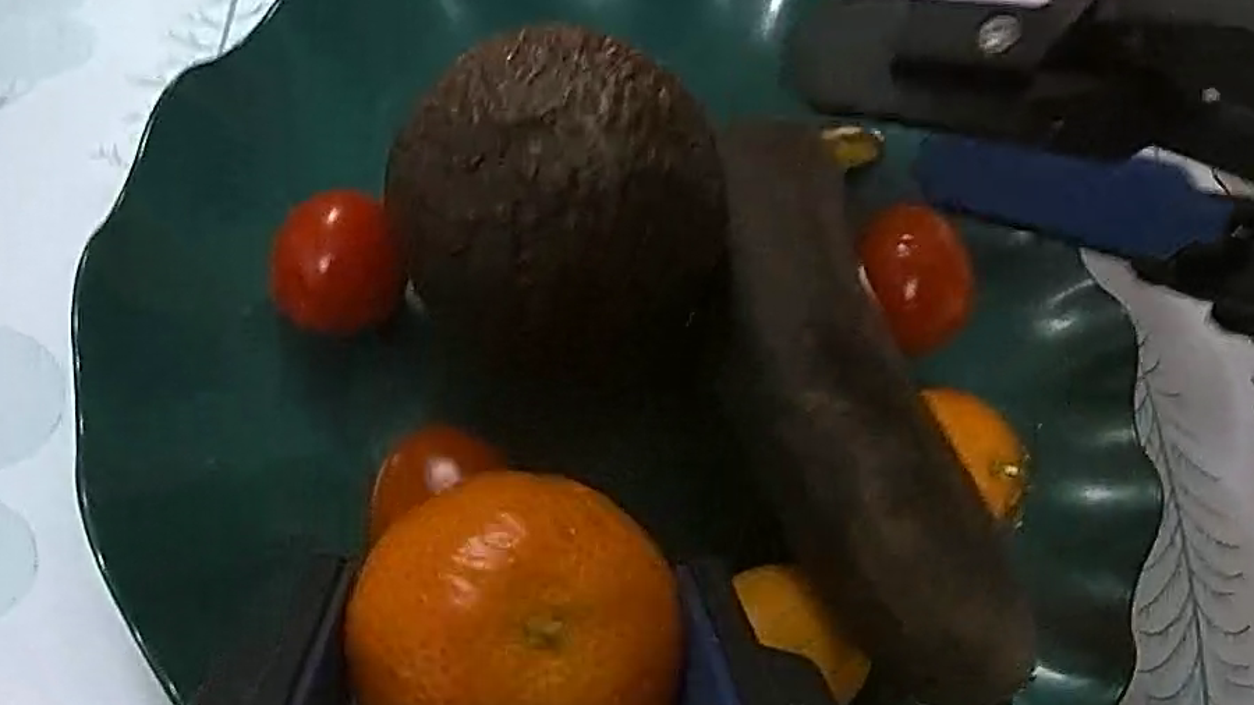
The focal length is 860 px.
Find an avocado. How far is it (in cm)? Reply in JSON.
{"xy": [558, 172], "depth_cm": 12.8}
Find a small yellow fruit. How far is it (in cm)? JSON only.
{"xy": [782, 605], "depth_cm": 13.1}
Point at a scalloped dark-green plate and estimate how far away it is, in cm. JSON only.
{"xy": [231, 435], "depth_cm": 15.1}
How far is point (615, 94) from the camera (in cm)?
13.0
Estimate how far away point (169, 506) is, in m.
0.14
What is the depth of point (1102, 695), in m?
0.14
